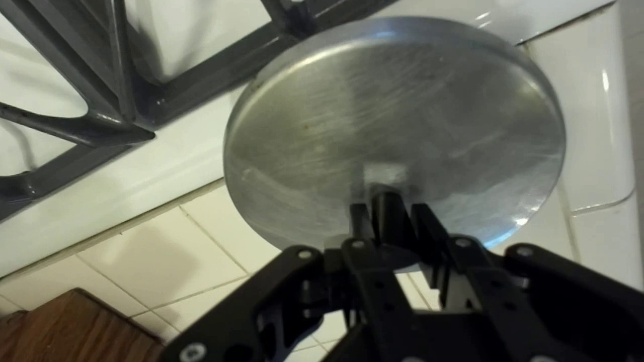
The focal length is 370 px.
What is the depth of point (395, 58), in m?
0.124
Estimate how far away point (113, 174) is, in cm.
25.2
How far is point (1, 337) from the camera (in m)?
0.317
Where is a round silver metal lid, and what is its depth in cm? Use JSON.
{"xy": [403, 103], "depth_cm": 13.6}
